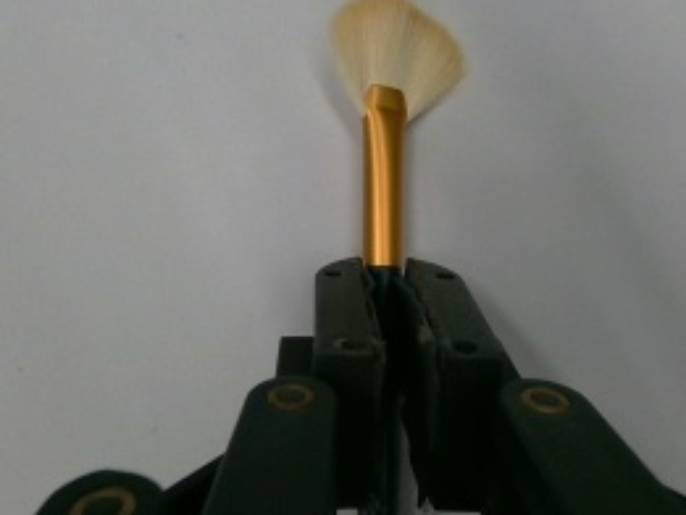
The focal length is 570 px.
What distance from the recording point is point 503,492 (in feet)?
0.23

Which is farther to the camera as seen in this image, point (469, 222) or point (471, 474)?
point (469, 222)

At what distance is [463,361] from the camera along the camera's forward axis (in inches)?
2.74

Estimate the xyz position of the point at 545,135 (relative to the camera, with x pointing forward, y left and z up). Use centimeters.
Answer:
(11.2, -3.9, 2.4)

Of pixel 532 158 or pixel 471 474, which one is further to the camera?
pixel 532 158

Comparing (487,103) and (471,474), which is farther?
(487,103)

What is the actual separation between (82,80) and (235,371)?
0.07 metres

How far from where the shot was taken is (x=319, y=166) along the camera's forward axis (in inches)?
4.41

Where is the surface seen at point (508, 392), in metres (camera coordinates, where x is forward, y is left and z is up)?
(0.069, -0.020, -0.016)

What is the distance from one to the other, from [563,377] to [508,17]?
0.235 ft

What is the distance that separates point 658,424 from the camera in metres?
0.10

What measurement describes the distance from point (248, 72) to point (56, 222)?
4.9 cm

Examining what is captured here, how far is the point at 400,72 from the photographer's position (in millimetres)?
101

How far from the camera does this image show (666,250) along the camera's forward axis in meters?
0.11

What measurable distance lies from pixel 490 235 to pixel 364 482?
0.06 meters

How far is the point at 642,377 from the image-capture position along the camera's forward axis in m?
0.10

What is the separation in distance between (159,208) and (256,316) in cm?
2.9

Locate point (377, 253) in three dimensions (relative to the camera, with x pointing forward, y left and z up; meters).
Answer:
(0.094, -0.006, 0.001)

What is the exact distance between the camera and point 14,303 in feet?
0.36

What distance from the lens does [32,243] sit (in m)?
0.11
